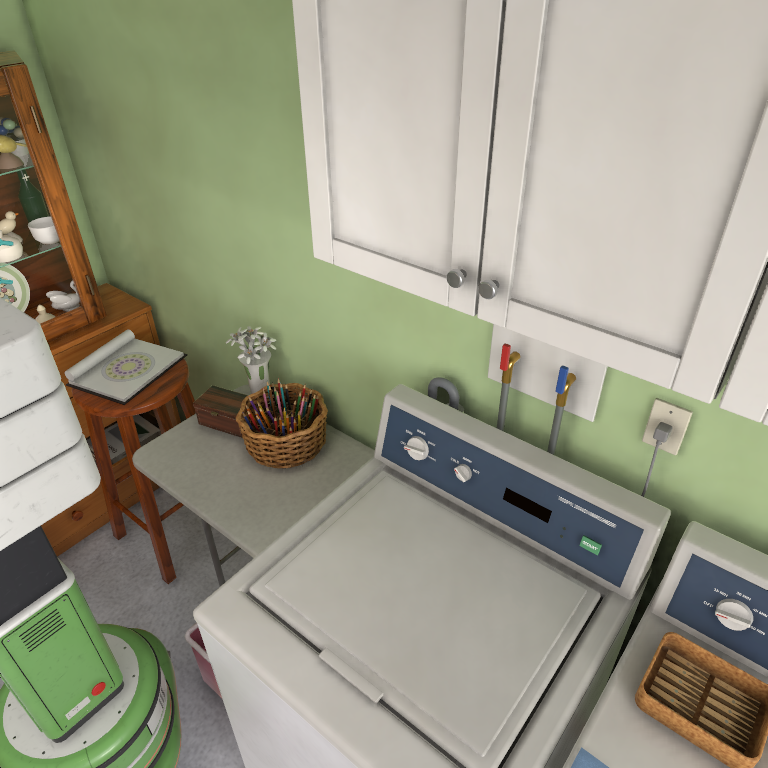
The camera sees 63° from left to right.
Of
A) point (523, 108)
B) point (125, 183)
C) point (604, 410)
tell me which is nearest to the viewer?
point (523, 108)

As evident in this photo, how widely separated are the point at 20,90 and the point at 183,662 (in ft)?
6.100

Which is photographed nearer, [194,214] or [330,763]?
[330,763]

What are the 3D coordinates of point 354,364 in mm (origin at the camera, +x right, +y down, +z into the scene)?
(-83, -55, 1760)

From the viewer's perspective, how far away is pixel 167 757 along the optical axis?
164.2cm

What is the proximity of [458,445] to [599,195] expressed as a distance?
760mm

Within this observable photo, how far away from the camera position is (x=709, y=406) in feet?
3.748

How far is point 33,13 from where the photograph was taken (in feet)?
6.384

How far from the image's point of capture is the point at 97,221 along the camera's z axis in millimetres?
2345

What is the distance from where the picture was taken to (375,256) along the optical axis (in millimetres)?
1038

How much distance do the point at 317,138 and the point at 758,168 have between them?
630 millimetres

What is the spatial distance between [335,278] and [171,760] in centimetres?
134.5

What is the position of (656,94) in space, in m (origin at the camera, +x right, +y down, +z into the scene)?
(0.291, -0.309, 0.666)

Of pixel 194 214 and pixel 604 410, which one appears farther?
pixel 194 214

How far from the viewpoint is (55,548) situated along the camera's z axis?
8.044 ft

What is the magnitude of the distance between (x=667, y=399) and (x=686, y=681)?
50.8 cm

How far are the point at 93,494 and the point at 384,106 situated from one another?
2.147 metres

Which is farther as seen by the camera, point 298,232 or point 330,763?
point 298,232

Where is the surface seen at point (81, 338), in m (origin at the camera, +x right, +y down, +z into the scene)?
(-1.062, -0.160, 2.188)

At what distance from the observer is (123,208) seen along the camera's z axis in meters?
2.172

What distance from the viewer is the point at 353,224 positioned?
3.431 feet

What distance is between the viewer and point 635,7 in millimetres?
640

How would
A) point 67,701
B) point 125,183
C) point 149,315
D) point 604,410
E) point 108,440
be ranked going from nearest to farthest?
point 604,410 → point 67,701 → point 125,183 → point 149,315 → point 108,440
